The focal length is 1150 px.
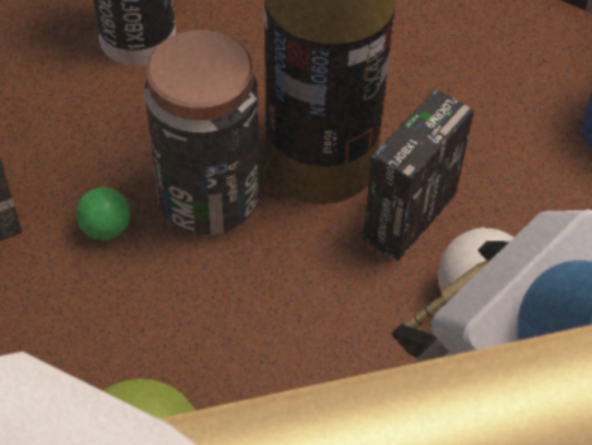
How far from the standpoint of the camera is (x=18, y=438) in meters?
0.205

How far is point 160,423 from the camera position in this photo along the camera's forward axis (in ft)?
0.729

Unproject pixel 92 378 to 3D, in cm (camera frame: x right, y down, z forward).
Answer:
(-12.0, 9.1, 68.5)

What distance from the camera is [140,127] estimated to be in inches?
31.42

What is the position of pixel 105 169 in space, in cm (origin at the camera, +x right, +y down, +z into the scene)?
(-12.7, -3.6, 77.6)

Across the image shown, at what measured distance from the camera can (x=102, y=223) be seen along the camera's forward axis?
2.358ft

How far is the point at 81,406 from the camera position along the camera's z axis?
215mm

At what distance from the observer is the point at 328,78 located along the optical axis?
664 millimetres

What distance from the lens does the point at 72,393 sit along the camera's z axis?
0.220 metres

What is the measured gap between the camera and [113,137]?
79.2cm

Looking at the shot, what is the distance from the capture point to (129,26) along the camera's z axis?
0.800m
